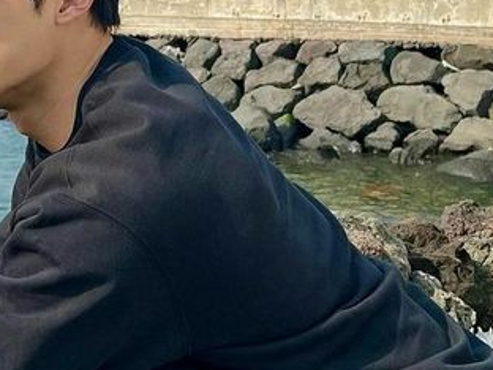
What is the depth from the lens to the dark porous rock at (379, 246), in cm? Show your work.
Edge pixels: (338, 218), (409, 259)
Physical size across the view ≈ 25.3 cm
Apparent size = √((409 - 338)² + (259 - 218)²) = 82 px
Focal length ≈ 1220 px
Depth = focal length × physical size / apparent size = 1220 × 25.3 / 82 = 376.4 cm
